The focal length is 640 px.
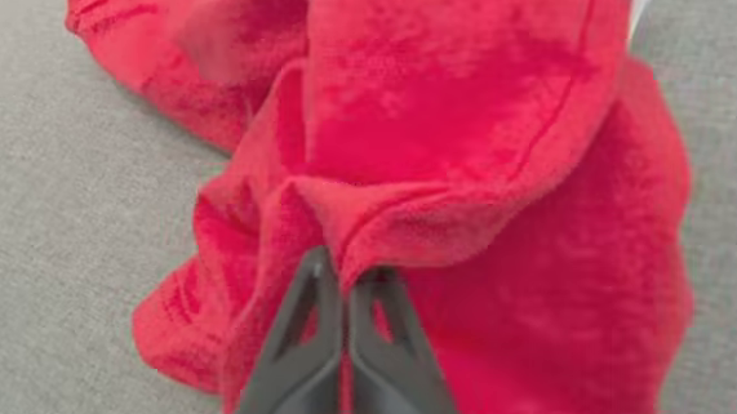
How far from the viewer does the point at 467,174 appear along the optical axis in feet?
0.36

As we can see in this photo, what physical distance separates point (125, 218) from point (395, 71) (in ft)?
0.60

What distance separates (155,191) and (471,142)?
18.5 centimetres

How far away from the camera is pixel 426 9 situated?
0.377ft

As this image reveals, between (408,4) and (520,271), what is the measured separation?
5.7 centimetres

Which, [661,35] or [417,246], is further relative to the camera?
[661,35]

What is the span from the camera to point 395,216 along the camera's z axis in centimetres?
9.7

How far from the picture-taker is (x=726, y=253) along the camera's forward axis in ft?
0.60

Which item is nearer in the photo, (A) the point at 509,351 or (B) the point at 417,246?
(B) the point at 417,246

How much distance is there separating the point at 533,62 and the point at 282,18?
0.10 m

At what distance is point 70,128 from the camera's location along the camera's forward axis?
0.31m

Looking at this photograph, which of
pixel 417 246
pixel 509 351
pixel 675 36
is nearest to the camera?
pixel 417 246

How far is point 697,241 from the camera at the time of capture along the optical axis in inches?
7.36

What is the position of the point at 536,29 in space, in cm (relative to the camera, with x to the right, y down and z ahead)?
(2.9, -3.1, 11.5)

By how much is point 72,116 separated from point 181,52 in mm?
108

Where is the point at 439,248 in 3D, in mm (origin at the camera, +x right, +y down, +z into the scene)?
(11, 7, 105)

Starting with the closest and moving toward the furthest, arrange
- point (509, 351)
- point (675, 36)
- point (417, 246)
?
point (417, 246) < point (509, 351) < point (675, 36)

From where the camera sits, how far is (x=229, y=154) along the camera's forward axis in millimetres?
261

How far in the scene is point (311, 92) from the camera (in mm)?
117

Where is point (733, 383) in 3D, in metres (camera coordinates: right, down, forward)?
(0.091, 0.044, 0.165)

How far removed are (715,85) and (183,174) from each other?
20.0cm

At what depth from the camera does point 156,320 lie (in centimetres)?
19.4

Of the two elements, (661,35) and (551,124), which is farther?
(661,35)
